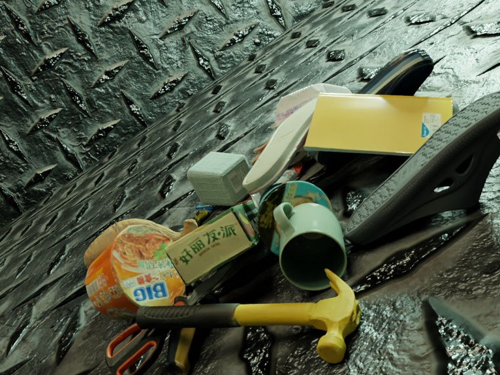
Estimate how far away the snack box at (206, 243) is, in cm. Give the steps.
Edge pixels: (171, 261), (256, 210)
Physical span across the line of sight ≈ 15.1 cm
Span in pixels = √((256 − 171)² + (261 − 210)²) = 99 px
Focal length ≈ 600 px
Distance = focal length × physical span ÷ span in pixels = 600 × 15.1 ÷ 99 = 91.5 cm
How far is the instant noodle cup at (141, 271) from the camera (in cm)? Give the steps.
Edge pixels: (85, 284), (185, 284)
Physical span across the line of sight ≈ 16.9 cm
Span in pixels = 185 − 85 = 100 px
Distance = focal length × physical span ÷ span in pixels = 600 × 16.9 ÷ 100 = 101.4 cm
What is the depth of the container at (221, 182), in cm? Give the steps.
Edge pixels: (187, 172), (248, 171)
Physical span across the line of sight ≈ 12.7 cm
Span in pixels = √((248 − 187)² + (172 − 171)²) = 61 px
Distance = focal length × physical span ÷ span in pixels = 600 × 12.7 ÷ 61 = 124.9 cm
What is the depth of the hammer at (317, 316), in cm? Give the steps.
Edge pixels: (139, 309), (346, 348)
Physical span across the line of sight ≈ 25.7 cm
Span in pixels = √((346 − 139)² + (348 − 309)²) = 211 px
Distance = focal length × physical span ÷ span in pixels = 600 × 25.7 ÷ 211 = 73.1 cm
